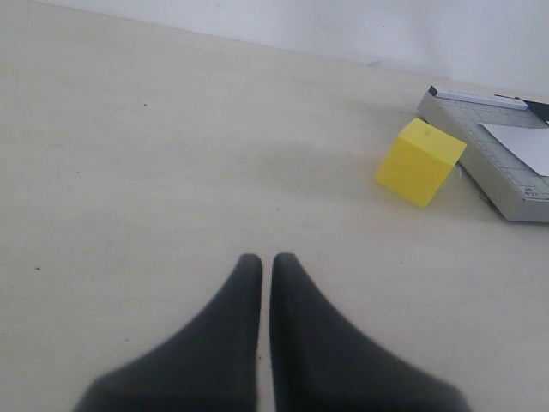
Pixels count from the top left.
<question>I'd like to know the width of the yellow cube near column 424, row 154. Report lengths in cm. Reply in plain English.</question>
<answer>The yellow cube near column 424, row 154: about 5.8 centimeters.</answer>
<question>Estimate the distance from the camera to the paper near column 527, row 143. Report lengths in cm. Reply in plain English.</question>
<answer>Approximately 54.0 centimeters.</answer>
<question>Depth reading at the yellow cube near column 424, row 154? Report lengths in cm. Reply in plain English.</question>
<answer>The camera is 41.0 centimeters from the yellow cube near column 424, row 154.</answer>
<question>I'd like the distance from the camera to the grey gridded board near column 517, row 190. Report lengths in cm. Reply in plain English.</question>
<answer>About 44.7 centimeters from the camera.</answer>
